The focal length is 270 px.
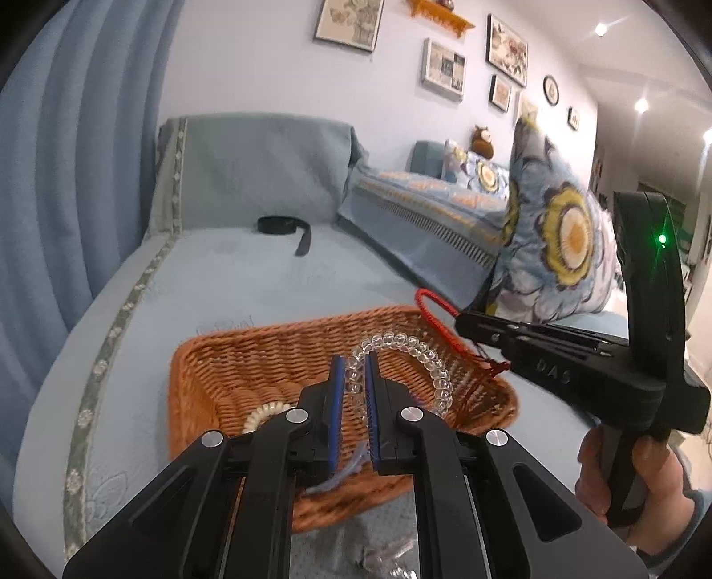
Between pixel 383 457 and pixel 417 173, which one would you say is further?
pixel 417 173

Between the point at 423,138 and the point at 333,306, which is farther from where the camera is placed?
the point at 423,138

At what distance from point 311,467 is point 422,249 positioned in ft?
2.052

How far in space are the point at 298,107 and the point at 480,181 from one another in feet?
2.980

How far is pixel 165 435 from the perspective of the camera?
0.191m

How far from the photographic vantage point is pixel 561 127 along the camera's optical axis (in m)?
1.615

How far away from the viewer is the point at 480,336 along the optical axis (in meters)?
0.168

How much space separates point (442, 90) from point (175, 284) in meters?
1.553

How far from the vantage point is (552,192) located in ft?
1.103

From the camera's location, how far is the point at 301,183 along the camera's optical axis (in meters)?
0.972

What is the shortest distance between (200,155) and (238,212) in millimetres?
275

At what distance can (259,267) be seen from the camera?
57.7cm

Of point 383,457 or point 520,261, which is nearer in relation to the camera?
point 383,457

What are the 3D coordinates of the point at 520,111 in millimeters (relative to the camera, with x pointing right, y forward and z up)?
(1201, 1382, 1333)

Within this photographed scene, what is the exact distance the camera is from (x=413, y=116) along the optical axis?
1.189 m

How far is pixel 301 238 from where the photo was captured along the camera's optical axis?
82.0 centimetres

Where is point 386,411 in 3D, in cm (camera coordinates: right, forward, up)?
(1.0, 8.2, -3.7)

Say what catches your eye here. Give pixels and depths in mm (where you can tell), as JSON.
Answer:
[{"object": "cream bead bracelet", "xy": [265, 414]}, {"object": "flowered cushion", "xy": [561, 236], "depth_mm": 348}, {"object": "orange wicker basket", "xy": [249, 356], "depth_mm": 260}, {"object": "clear bead bracelet", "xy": [427, 356]}, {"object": "black strap", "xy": [285, 227], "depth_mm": 887}]
